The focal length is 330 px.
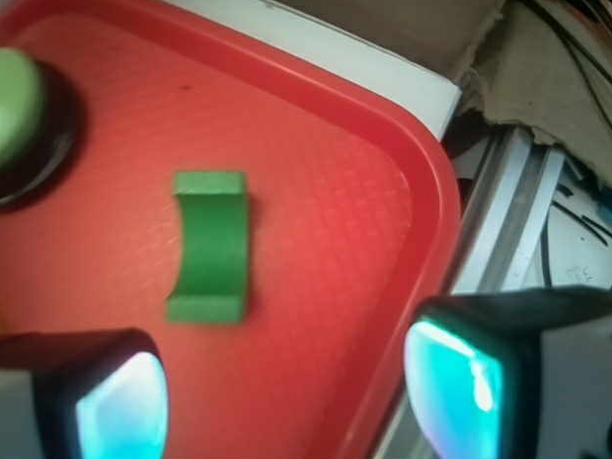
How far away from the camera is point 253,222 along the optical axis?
16.0cm

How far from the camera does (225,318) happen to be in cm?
12.1

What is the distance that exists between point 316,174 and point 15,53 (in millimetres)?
160

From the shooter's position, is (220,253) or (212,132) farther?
(212,132)

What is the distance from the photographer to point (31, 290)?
0.475 ft

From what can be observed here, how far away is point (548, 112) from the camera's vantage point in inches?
6.31

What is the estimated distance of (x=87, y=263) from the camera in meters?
0.15

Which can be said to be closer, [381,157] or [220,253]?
[220,253]

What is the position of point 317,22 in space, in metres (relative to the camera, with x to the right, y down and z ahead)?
(0.007, -0.126, 0.194)

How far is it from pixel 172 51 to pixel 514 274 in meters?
0.21

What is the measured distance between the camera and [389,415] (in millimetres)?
135

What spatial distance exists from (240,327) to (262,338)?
0.037 feet

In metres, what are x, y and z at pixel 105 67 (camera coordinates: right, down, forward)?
(-0.114, -0.092, 0.172)

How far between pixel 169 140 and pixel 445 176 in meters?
0.14

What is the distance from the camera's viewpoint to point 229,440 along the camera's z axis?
139 millimetres

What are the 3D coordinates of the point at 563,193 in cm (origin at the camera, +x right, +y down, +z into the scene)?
(14.8, -2.0, 18.3)

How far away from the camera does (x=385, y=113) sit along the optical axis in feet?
0.53

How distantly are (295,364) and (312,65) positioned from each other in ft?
0.48

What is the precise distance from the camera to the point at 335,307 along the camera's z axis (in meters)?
0.15

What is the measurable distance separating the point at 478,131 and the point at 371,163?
66 millimetres

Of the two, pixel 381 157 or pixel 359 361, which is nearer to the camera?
pixel 359 361
